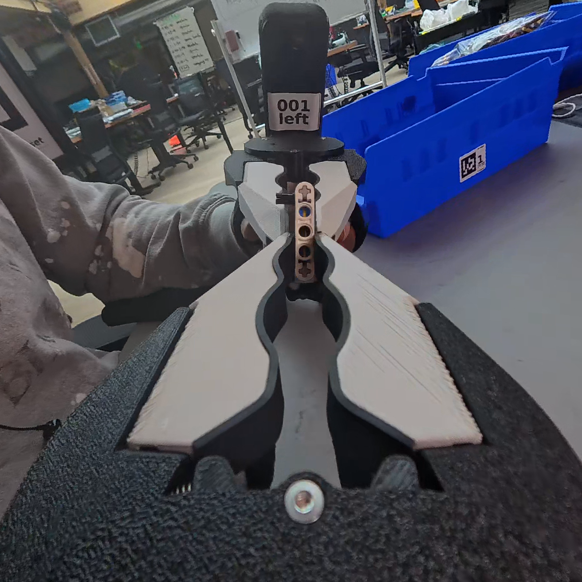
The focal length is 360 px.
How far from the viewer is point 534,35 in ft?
1.614

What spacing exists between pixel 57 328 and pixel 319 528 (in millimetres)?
354

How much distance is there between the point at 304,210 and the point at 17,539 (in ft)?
0.387

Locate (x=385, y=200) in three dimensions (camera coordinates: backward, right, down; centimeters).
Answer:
(-34.8, 9.6, -9.3)

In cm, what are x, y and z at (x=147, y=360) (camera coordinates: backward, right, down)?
(-8.2, -3.1, 1.5)

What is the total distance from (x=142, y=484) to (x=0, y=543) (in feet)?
0.062

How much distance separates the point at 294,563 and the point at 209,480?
0.019m

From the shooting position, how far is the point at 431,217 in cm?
37.7

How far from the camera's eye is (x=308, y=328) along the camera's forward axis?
1.008 ft

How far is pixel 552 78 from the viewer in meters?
0.372

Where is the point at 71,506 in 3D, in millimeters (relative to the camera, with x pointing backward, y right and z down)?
(-58, -33, 32)

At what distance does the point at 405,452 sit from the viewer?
64 millimetres

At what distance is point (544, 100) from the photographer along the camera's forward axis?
0.384m

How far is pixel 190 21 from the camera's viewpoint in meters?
2.042

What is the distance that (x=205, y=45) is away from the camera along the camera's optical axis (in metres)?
2.104

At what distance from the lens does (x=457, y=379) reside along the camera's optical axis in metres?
0.075
